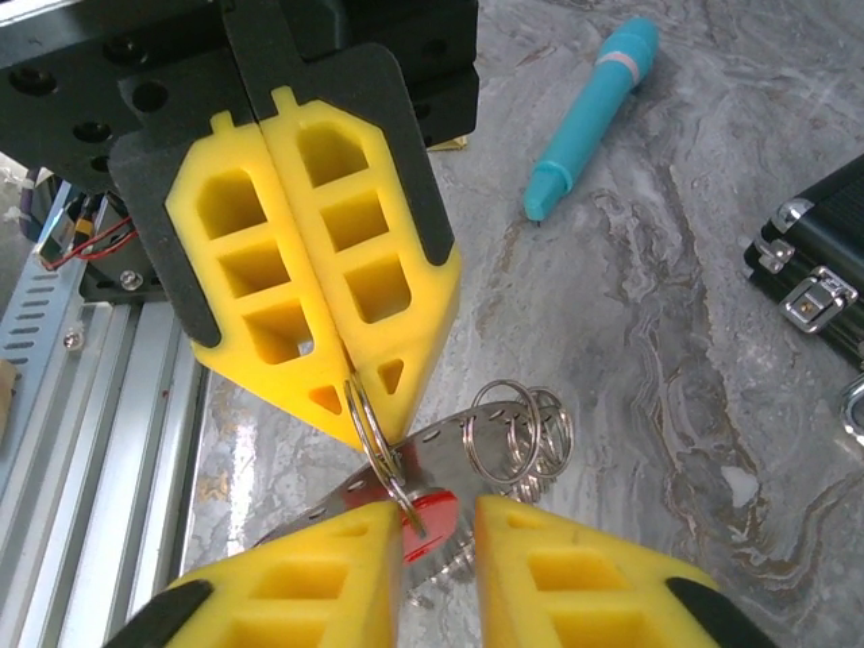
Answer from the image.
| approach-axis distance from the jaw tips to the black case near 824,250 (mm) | 211 |
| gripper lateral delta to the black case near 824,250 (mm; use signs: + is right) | 217 |
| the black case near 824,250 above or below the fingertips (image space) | above |
